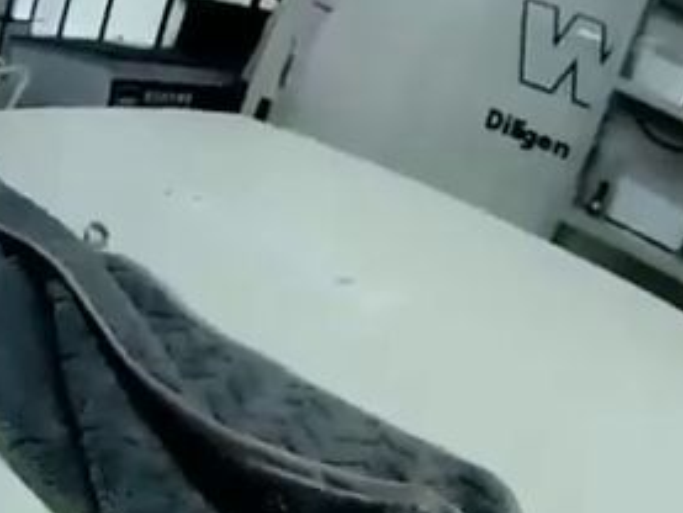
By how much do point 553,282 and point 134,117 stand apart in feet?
2.50

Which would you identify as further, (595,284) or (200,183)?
(595,284)

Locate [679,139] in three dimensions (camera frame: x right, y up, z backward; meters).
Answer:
(1.577, 0.604, -2.072)

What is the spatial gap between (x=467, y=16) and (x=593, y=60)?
67.4 cm

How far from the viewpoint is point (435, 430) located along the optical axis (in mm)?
287

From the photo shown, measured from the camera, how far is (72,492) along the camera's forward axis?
169mm

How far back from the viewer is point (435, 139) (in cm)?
264.2

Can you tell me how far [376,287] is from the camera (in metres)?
0.46

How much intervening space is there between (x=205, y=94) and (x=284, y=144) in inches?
72.13

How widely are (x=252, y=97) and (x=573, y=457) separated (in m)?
2.54

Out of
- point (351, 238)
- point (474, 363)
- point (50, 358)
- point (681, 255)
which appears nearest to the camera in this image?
point (50, 358)

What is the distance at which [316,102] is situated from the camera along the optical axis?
9.195 feet

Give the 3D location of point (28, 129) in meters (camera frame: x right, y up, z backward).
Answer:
(-0.462, 0.197, -0.657)

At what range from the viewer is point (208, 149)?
787 mm

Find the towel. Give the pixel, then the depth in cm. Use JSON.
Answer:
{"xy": [139, 415], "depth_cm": 20.2}

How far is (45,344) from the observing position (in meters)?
0.24

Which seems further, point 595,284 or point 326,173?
point 326,173

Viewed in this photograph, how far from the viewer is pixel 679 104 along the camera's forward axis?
154.8 centimetres
